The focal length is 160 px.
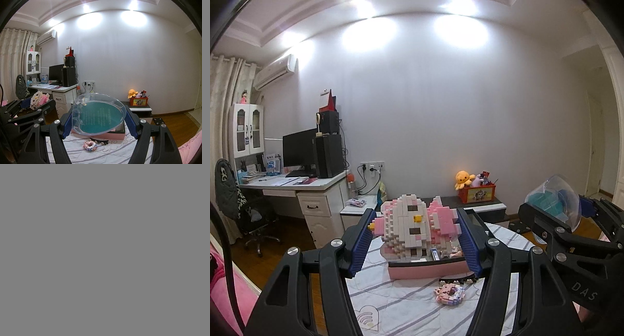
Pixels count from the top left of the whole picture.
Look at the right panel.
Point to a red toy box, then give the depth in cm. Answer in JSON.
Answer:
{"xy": [476, 193], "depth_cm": 134.8}

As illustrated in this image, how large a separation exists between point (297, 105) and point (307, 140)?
1.850ft

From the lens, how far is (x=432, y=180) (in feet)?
5.08

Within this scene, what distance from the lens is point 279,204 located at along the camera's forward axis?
5.498 feet

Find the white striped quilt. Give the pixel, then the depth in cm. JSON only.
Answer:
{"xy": [406, 305], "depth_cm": 23.2}

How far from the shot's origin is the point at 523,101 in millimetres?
1385

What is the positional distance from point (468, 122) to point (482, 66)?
68.2cm

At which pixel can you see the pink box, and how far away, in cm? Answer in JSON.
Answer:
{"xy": [425, 271], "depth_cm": 30.4}

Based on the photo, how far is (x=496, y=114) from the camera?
4.667ft

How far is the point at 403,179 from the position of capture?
5.065 ft

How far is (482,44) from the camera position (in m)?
1.27

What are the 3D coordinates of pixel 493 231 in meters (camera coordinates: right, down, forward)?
(0.262, 0.202, 0.452)

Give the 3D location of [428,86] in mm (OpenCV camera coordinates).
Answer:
(146, -806, 1377)

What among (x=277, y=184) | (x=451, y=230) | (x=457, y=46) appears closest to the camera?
(x=451, y=230)

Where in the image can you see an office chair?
(249, 214)

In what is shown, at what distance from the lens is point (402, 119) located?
143.6 cm

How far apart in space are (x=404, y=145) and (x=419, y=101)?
1.462 ft

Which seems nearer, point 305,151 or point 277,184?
point 277,184

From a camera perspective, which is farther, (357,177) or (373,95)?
(357,177)

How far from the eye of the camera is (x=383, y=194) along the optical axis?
1403 millimetres

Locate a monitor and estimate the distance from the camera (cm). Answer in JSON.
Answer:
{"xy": [298, 155], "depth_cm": 133.2}

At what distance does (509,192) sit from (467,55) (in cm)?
160.8

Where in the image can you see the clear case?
[557, 204]
